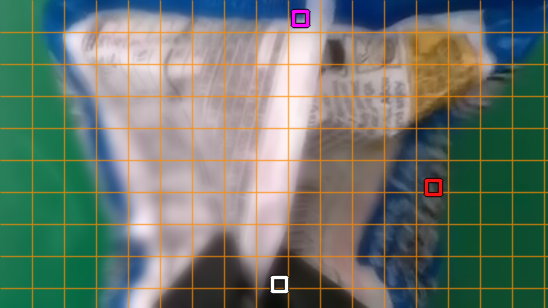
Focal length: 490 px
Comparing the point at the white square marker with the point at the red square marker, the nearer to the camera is the point at the white square marker.
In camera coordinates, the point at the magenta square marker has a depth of 114 mm.
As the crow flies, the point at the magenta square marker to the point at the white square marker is 63 mm.
